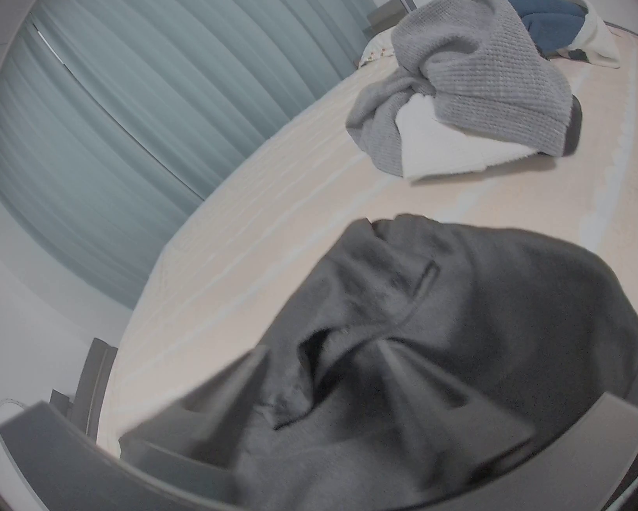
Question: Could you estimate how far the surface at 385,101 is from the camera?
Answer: 6.9 in.

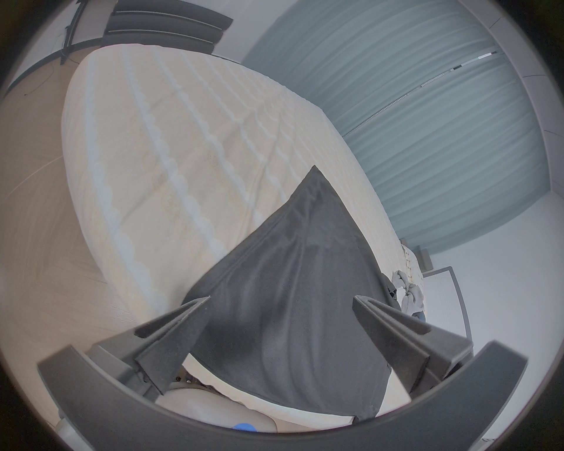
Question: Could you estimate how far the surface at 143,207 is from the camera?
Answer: 4.4 in.

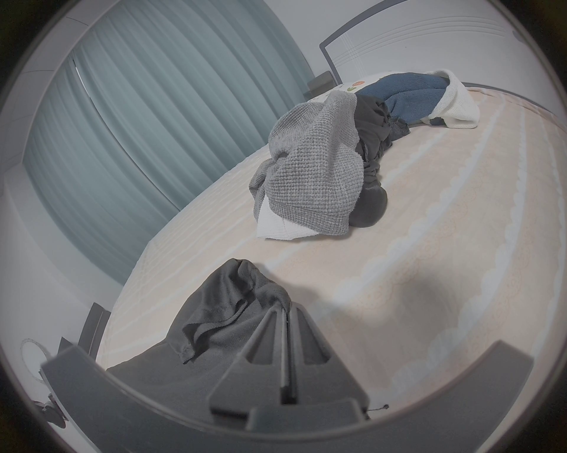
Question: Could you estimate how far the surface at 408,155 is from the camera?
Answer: 7.0 in.

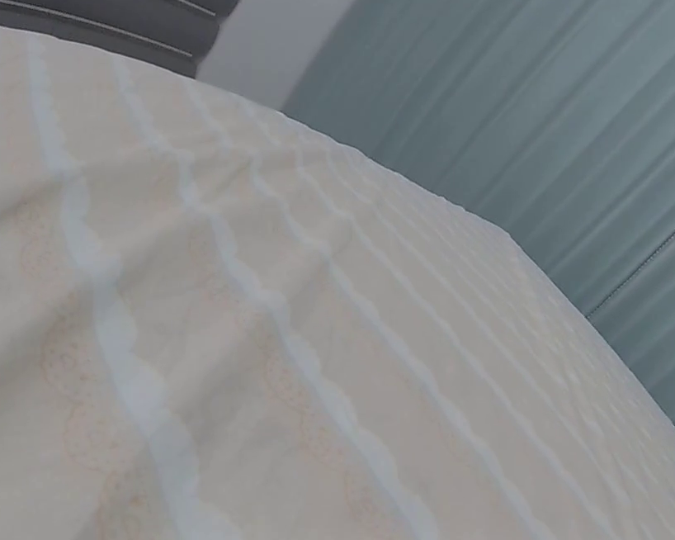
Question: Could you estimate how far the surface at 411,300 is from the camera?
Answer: 12.4 in.

